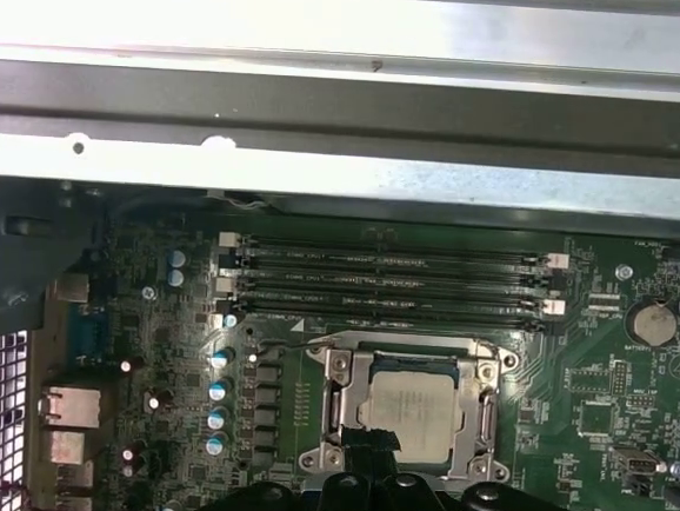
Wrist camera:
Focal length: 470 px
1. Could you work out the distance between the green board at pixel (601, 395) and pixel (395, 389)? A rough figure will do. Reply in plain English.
My estimate is 4 inches.
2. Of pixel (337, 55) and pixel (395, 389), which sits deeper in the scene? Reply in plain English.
My answer is pixel (337, 55).
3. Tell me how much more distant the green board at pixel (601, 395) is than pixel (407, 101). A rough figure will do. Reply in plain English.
6 inches.
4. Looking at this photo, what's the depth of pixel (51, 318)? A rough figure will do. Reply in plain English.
The depth is 8 inches.
